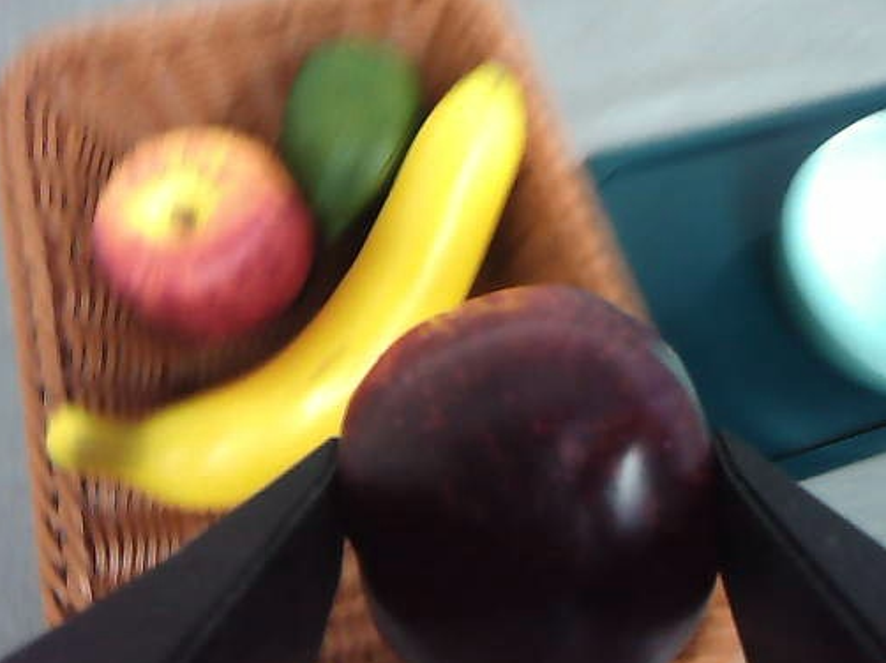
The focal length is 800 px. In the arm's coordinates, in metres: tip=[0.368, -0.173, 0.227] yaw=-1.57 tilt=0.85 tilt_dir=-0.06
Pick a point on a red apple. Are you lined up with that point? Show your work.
Red apple: at (203, 231)
Going straight down, the gripper lands at: (538, 458)
Offset right in the picture ≈ -0.101 m
Offset up in the picture ≈ 0.103 m
Picture right, in the arm's axes = (cos(yaw), sin(yaw)) = (cos(-1.57), sin(-1.57)) = (0.001, -1.000)
Picture up, in the arm's axes = (-sin(yaw), cos(yaw)) = (1.000, 0.001)
Move = offset right × picture right + offset up × picture up = -0.101 × (0.001, -1.000) + 0.103 × (1.000, 0.001) = (0.103, 0.101) m
New position = tip + move = (0.368, -0.173) + (0.103, 0.101) = (0.471, -0.072) m
Distance to move = √(0.103² + 0.101²) = 0.144 m
Lined up (within 0.02 m)? 0.144 ≥ 0.02, so no
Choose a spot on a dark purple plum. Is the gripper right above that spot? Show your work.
Dark purple plum: at (528, 485)
Going straight down, the gripper lands at: (538, 458)
Offset right in the picture ≈ -0.003 m
Offset up in the picture ≈ -0.010 m
Picture right, in the arm's axes = (cos(yaw), sin(yaw)) = (cos(-1.57), sin(-1.57)) = (0.001, -1.000)
Picture up, in the arm's axes = (-sin(yaw), cos(yaw)) = (1.000, 0.001)
Move = offset right × picture right + offset up × picture up = -0.003 × (0.001, -1.000) + (-0.010) × (1.000, 0.001) = (-0.010, 0.003) m
New position = tip + move = (0.368, -0.173) + (-0.010, 0.003) = (0.358, -0.170) m
Distance to move = √((-0.010)² + 0.003²) = 0.010 m
Lined up (within 0.02 m)? 0.010 < 0.02, so yes
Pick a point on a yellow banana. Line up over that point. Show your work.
Yellow banana: at (334, 337)
Going straight down, the gripper lands at: (538, 458)
Offset right in the picture ≈ -0.060 m
Offset up in the picture ≈ 0.077 m
Picture right, in the arm's axes = (cos(yaw), sin(yaw)) = (cos(-1.57), sin(-1.57)) = (0.001, -1.000)
Picture up, in the arm's axes = (-sin(yaw), cos(yaw)) = (1.000, 0.001)
Move = offset right × picture right + offset up × picture up = -0.060 × (0.001, -1.000) + 0.077 × (1.000, 0.001) = (0.077, 0.060) m
New position = tip + move = (0.368, -0.173) + (0.077, 0.060) = (0.445, -0.113) m
Distance to move = √(0.077² + 0.060²) = 0.098 m
Already lined up (within 0.02 m)? 0.098 ≥ 0.02, so no
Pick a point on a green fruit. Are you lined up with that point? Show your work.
Green fruit: at (352, 126)
Going straight down, the gripper lands at: (538, 458)
Offset right in the picture ≈ -0.059 m
Offset up in the picture ≈ 0.154 m
Picture right, in the arm's axes = (cos(yaw), sin(yaw)) = (cos(-1.57), sin(-1.57)) = (0.001, -1.000)
Picture up, in the arm's axes = (-sin(yaw), cos(yaw)) = (1.000, 0.001)
Move = offset right × picture right + offset up × picture up = -0.059 × (0.001, -1.000) + 0.154 × (1.000, 0.001) = (0.154, 0.059) m
New position = tip + move = (0.368, -0.173) + (0.154, 0.059) = (0.522, -0.114) m
Distance to move = √(0.154² + 0.059²) = 0.165 m
Lined up (within 0.02 m)? 0.165 ≥ 0.02, so no
